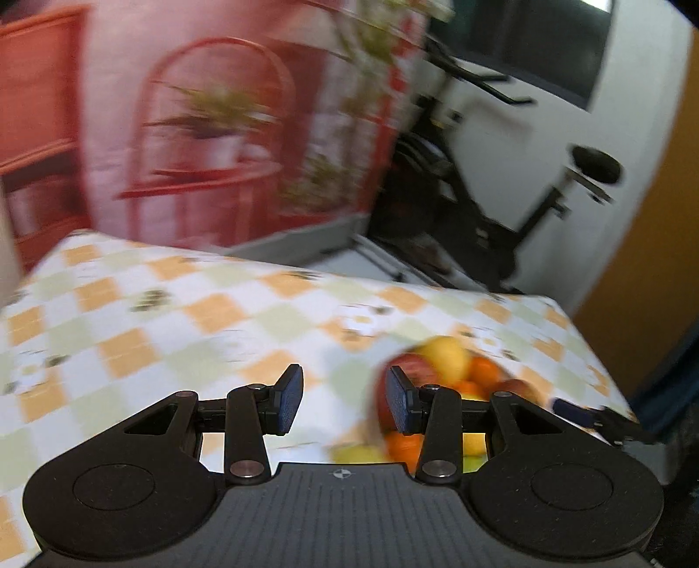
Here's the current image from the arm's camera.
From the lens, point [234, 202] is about eighty-three centimetres away.
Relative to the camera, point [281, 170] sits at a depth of eighty-nine centimetres.
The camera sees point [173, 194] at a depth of sixty-eight centimetres.
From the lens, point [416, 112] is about one hundred twelve centimetres away.
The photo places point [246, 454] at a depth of seven centimetres.
